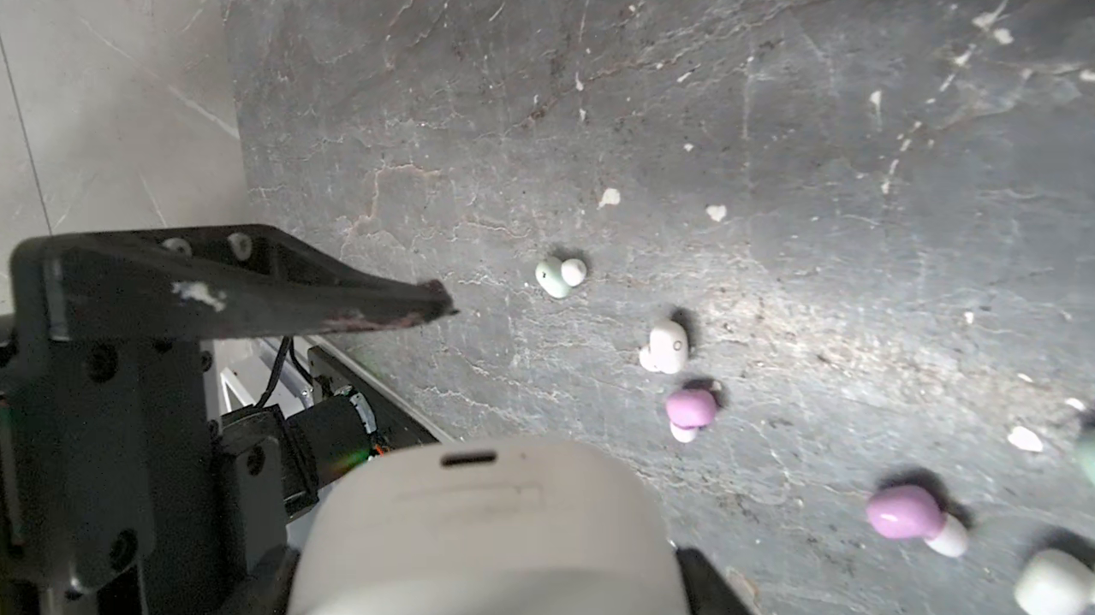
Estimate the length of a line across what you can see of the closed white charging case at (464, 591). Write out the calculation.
Physical size ≈ 5.3 cm
Edge pixels: (289, 605), (680, 575)
Size in the image = √((680 - 289)² + (605 - 575)²) = 392 px
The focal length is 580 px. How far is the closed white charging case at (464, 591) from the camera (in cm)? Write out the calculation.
Distance from the camera = focal length × physical size / size in the image = 580 × 5.3 / 392 = 7.8 cm
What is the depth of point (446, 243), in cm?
37.6
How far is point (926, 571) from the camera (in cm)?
20.3
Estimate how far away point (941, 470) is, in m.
0.193
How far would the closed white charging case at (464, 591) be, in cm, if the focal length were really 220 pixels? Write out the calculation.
Distance from the camera = focal length × physical size / size in the image = 220 × 5.3 / 392 = 3.0 cm
